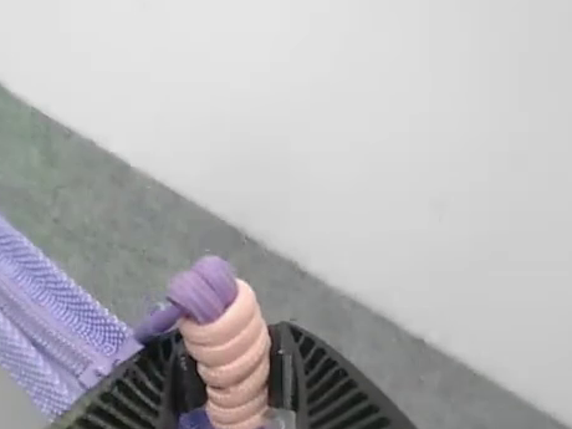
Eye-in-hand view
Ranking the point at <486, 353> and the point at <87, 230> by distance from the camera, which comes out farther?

the point at <486, 353>

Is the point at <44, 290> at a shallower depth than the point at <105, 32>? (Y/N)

Y

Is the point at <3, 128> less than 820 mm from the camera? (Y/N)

Y

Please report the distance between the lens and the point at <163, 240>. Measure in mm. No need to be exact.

about 469 mm

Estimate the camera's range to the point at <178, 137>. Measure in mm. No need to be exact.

about 492 mm

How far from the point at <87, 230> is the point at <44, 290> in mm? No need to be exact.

about 309 mm

